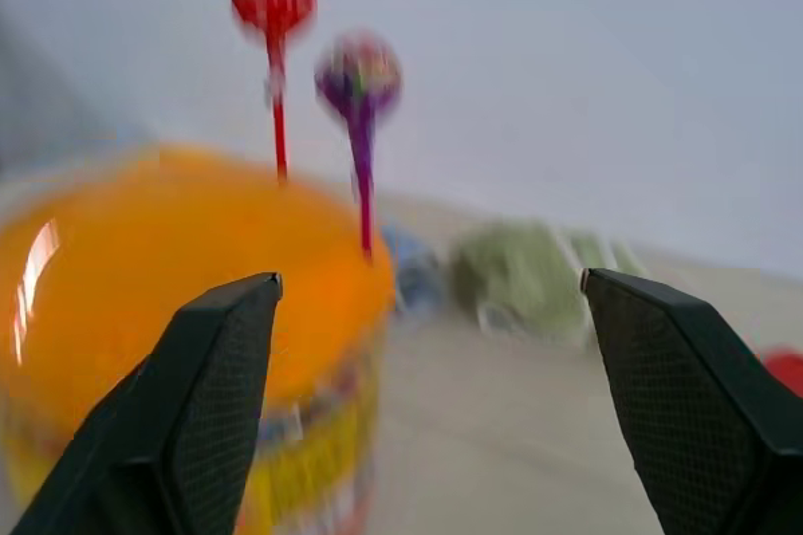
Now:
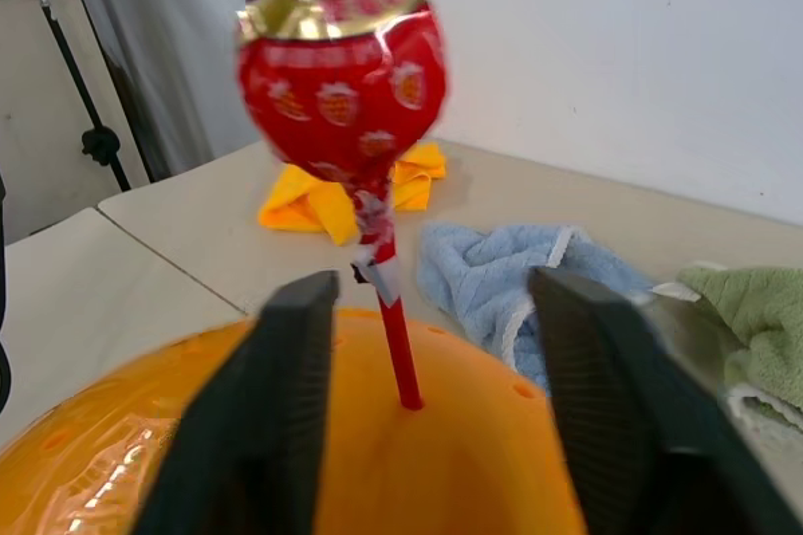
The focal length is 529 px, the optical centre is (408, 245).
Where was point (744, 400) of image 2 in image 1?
[486, 312]
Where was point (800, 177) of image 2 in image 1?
[528, 191]
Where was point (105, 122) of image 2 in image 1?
out of view
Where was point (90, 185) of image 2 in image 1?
out of view
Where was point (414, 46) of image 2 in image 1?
moved
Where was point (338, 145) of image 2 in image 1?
moved
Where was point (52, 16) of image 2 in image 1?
out of view
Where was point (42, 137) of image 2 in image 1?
out of view
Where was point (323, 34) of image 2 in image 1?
moved
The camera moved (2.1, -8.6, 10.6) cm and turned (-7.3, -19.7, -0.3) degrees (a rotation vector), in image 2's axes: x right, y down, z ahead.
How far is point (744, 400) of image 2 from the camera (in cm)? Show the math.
Match in image 1: (486, 312)
Lens distortion: small
Without the rotation = (486, 312) rotated by (7.3, 19.7, 0.3) degrees = (689, 248)
Disparity in y = 248 - 400 = -152 px
Pixels from centre = 248 - 245 = 3 px
Depth = (focal length * move down - pixels from centre * move ahead) / disparity = (529 * (-8.6) - 3 * 10.6) / (-152) = (-4549.4 - 31.8) / (-152) = -4581.2 / (-152) = 30.1 cm
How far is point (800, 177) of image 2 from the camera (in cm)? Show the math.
Match in image 1: (528, 191)
Lens distortion: too large to triangulate
Depth by eye ~ 45.4 cm
